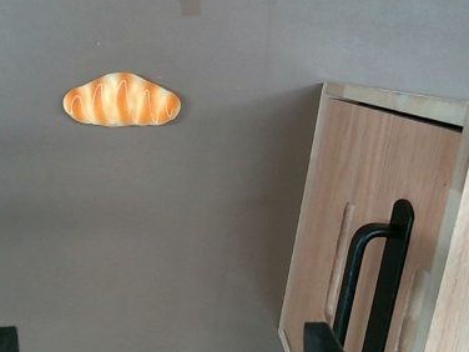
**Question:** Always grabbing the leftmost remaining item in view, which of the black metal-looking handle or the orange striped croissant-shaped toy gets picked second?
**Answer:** the black metal-looking handle

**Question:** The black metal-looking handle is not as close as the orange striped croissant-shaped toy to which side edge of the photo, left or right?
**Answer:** left

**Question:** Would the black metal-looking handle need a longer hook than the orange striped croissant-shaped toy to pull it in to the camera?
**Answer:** no

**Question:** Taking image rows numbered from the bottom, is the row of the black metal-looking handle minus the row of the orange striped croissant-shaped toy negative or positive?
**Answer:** negative

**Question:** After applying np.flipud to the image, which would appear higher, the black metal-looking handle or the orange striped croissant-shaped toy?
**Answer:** the black metal-looking handle

